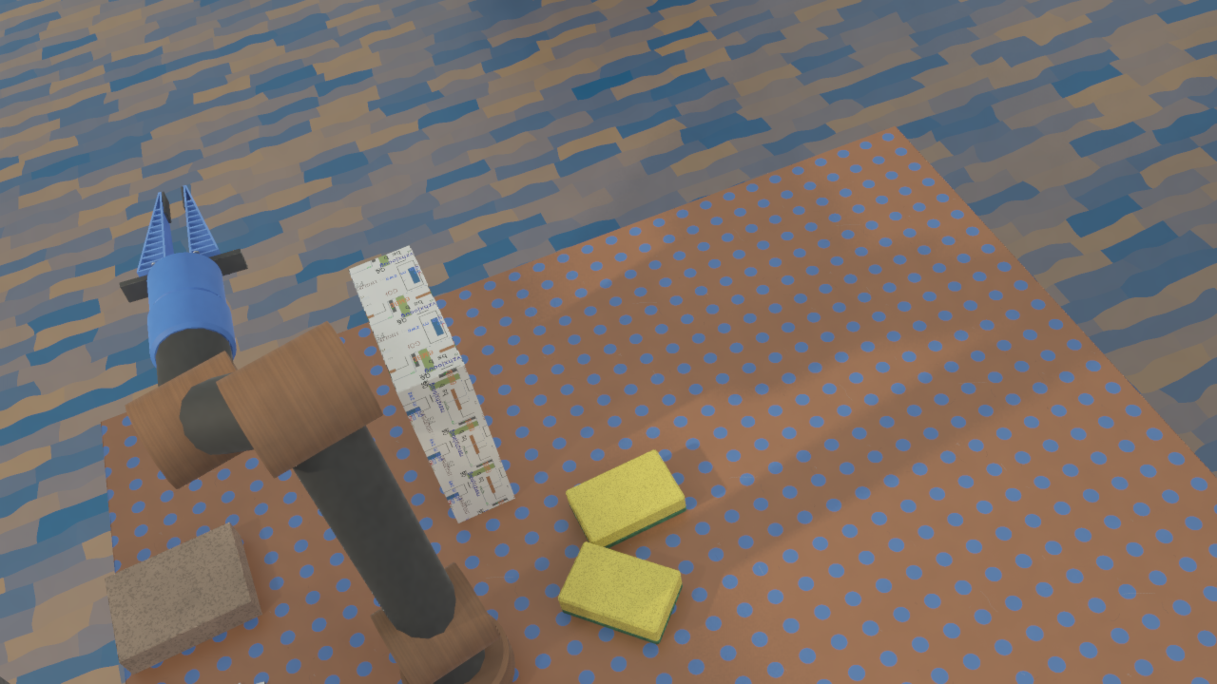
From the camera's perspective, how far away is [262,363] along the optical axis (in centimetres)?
69.4

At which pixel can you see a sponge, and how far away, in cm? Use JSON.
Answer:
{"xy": [621, 592], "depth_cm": 96.7}

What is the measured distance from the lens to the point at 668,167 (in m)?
2.454

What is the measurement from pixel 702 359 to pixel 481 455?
272 millimetres

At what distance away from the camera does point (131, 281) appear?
0.910 meters

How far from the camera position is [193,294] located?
2.839 feet

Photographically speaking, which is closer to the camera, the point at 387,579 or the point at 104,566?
the point at 387,579

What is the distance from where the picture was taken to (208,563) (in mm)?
1039

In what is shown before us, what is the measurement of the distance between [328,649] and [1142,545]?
0.724m

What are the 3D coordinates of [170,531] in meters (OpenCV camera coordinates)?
(-0.437, 0.189, 1.103)

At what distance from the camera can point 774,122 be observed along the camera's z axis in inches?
98.55

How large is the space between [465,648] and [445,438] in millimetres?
186

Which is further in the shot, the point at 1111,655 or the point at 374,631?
the point at 374,631

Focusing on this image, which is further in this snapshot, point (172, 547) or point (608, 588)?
point (172, 547)

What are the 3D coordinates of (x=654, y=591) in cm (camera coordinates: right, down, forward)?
(4.0, 21.7, 96.3)

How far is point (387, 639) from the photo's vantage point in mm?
855

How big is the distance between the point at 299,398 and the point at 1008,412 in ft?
2.263

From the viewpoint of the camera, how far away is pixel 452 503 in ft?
3.401
